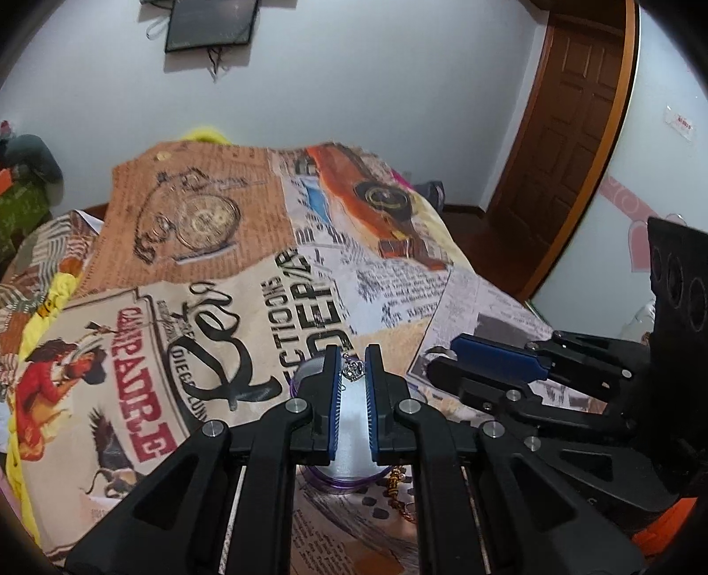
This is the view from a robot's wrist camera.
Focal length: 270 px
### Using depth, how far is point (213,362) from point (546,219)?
80.0 in

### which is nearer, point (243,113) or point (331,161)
Point (331,161)

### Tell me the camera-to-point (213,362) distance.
8.7 in

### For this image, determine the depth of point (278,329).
9.5 in

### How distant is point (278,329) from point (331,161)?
23.4 in

